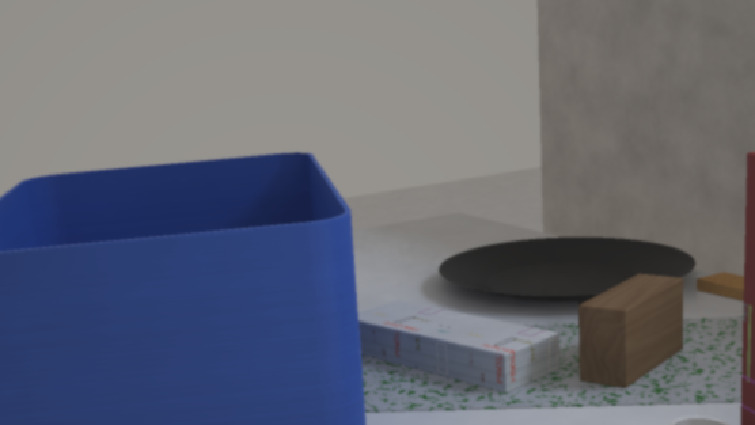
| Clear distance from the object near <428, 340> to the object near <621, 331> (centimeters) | 2.5 |
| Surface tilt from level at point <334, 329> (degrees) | 90 |
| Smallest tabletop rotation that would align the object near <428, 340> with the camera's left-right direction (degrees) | 45 |
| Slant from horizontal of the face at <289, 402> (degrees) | 90 |
